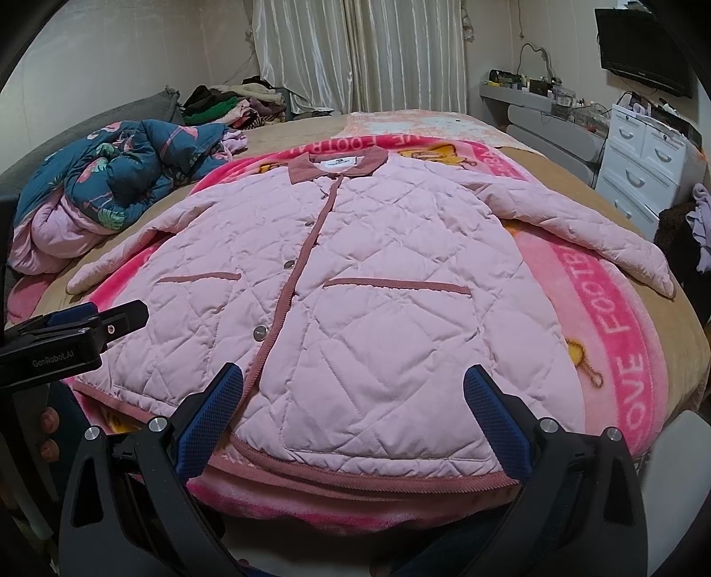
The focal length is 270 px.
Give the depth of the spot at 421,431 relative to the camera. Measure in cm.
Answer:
Depth: 15.5 centimetres.
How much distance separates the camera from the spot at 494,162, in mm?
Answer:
It's roughly 588 millimetres from the lens.
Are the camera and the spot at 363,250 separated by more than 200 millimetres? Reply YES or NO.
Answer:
YES
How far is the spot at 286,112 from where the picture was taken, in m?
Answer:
Around 2.253 metres.
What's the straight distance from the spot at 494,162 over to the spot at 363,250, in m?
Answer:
That's roughly 0.538 metres.
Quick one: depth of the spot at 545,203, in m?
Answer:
Depth: 0.345 metres.
